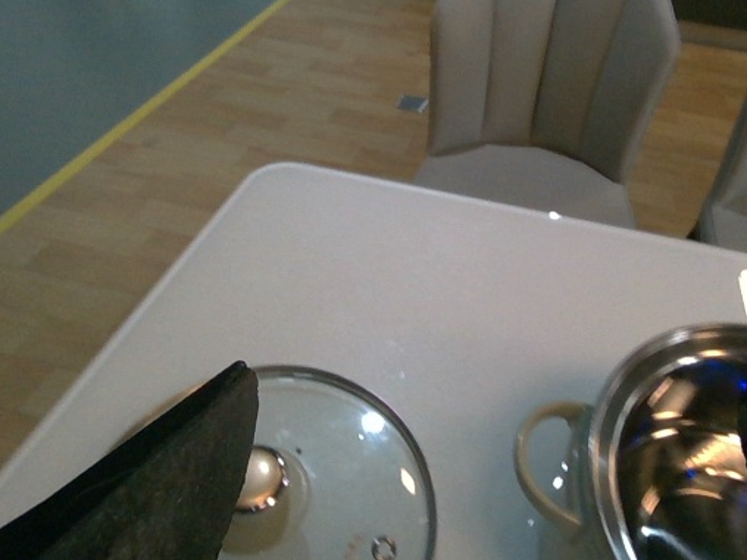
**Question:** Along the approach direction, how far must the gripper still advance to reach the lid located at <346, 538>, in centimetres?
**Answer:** Approx. 15.7 cm.

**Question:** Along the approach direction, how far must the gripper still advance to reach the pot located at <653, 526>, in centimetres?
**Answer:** Approx. 15.9 cm.

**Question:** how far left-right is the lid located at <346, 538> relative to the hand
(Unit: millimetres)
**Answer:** From here, 69 mm left.

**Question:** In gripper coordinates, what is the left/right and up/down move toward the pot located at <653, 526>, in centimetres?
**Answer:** It's 12.5 cm right and 25.8 cm down in the gripper's frame.

